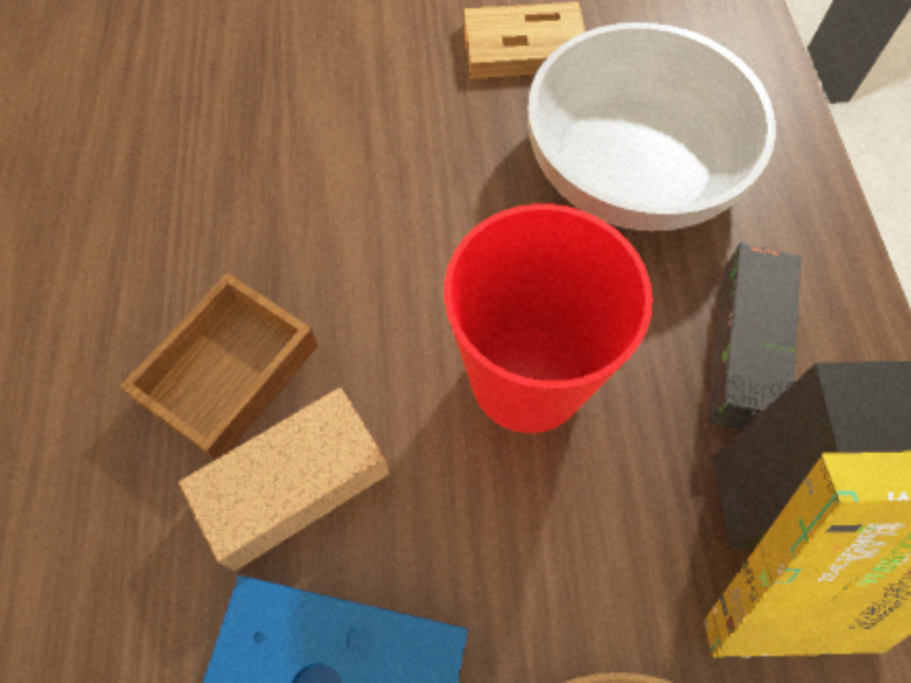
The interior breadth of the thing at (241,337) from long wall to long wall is 52 mm.
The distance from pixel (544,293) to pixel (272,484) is 170 mm.
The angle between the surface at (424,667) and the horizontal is 0 deg.
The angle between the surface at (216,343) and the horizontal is 0 deg.
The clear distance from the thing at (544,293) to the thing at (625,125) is 57 mm.
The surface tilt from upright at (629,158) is 90 deg.
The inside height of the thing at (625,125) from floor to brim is 43 mm.
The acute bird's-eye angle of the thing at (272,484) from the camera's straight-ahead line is 57 deg.
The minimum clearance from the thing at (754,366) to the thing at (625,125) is 21 mm.
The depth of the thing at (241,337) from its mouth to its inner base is 20 mm.
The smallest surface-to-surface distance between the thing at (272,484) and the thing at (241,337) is 10 mm.
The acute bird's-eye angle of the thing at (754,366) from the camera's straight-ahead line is 15 deg.
